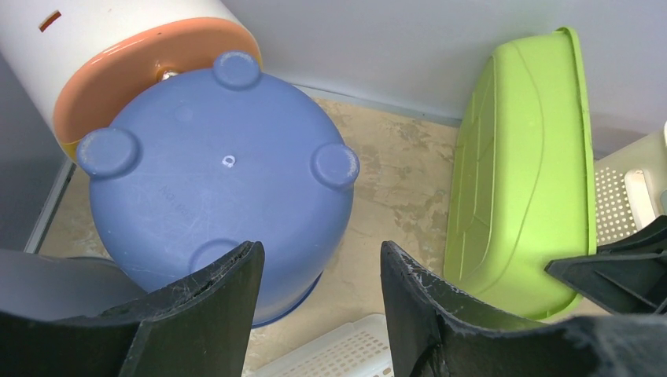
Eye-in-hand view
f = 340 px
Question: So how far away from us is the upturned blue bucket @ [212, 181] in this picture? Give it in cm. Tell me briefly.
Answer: Roughly 23.7 cm from the viewpoint.

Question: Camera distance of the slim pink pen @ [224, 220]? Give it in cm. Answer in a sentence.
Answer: This image doesn't seem to have a slim pink pen in it.

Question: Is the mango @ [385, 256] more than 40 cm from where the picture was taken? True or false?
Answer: I don't see the mango anywhere in the frame.

